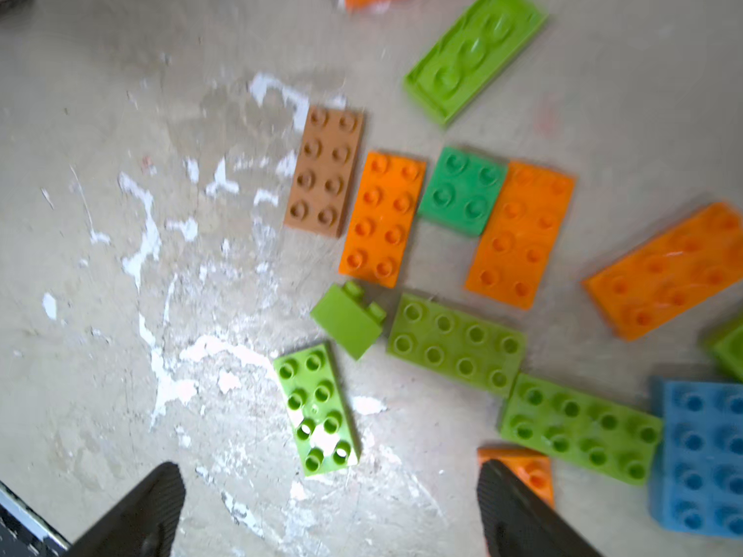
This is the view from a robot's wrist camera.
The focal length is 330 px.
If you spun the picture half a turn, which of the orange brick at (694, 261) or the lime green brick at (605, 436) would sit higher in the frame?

the lime green brick

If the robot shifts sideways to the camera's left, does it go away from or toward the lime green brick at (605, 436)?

away from

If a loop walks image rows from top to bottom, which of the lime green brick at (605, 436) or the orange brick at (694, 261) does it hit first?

the orange brick

